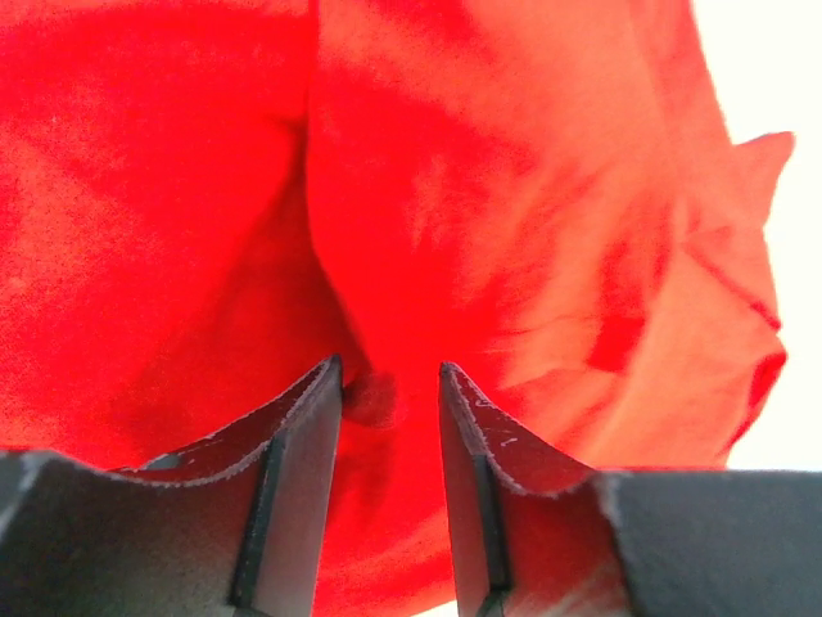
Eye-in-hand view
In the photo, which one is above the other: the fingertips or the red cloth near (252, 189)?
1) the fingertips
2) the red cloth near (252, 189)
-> 2) the red cloth near (252, 189)
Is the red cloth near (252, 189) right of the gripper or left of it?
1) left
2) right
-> 1) left
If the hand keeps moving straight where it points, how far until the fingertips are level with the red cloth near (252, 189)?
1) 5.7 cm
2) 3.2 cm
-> 2) 3.2 cm
